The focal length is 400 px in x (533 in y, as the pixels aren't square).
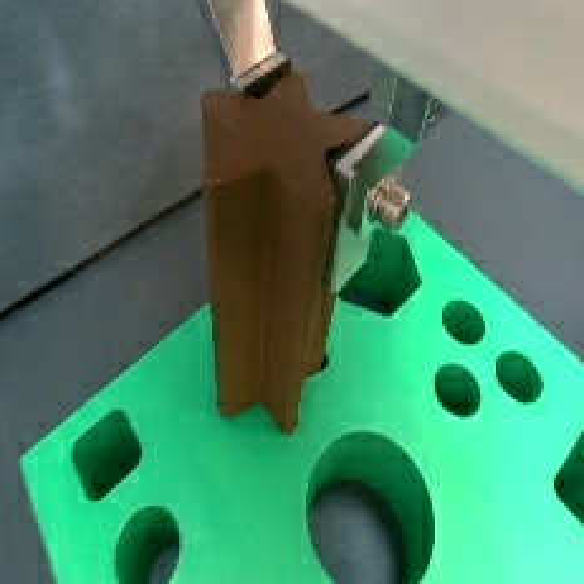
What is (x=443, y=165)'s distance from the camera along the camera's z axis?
349mm

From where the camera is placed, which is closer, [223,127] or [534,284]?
[223,127]

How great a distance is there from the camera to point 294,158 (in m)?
0.114

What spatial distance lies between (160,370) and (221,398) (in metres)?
0.039

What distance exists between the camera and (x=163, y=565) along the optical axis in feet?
0.588

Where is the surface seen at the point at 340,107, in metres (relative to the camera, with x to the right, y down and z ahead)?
(0.047, -0.136, 0.393)

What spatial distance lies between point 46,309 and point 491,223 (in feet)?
1.098

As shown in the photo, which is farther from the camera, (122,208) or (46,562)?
(122,208)

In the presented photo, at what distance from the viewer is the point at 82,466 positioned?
17.1 centimetres

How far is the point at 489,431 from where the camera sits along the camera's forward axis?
0.573 feet

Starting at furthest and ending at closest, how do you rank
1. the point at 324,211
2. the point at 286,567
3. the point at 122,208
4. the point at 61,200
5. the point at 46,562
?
the point at 122,208 > the point at 61,200 > the point at 46,562 > the point at 286,567 > the point at 324,211

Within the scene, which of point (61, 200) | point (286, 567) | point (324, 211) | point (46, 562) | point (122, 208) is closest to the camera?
point (324, 211)

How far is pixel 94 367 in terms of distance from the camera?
0.246 metres

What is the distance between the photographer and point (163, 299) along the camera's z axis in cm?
27.3

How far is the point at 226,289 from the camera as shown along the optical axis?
129 mm

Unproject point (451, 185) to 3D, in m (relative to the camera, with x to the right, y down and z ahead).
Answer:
(0.132, -0.066, 0.336)

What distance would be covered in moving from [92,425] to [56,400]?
8.5 centimetres

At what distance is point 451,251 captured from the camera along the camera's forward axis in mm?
224

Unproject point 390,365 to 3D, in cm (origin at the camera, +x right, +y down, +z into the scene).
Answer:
(4.6, 2.6, 18.8)

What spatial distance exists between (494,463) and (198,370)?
0.435 ft

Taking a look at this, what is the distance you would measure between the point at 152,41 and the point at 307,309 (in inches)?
9.86

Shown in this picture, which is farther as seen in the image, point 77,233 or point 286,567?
point 77,233

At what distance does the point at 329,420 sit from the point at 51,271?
220 millimetres
